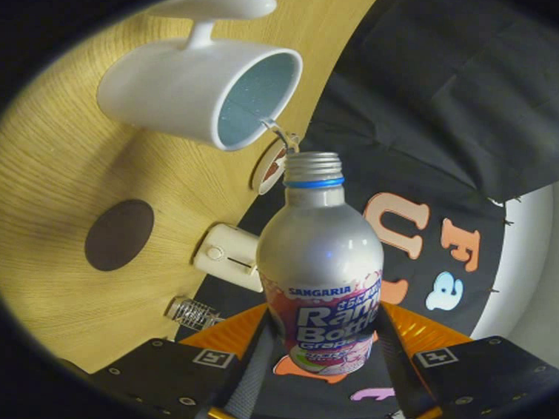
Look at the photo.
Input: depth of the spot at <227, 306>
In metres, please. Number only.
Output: 0.797
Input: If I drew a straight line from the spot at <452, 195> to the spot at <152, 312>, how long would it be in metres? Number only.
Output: 1.178
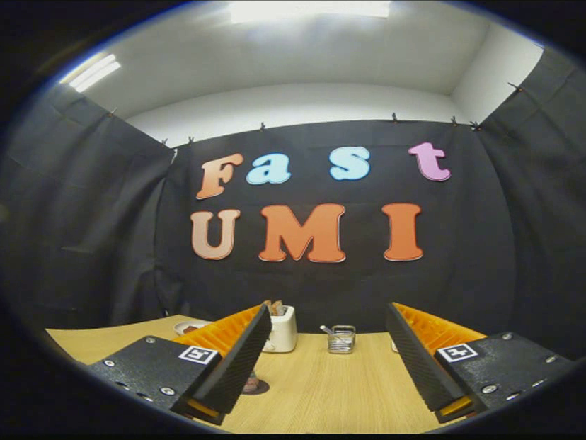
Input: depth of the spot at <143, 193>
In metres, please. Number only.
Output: 1.043
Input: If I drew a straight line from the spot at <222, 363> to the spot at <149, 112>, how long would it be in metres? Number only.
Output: 2.903
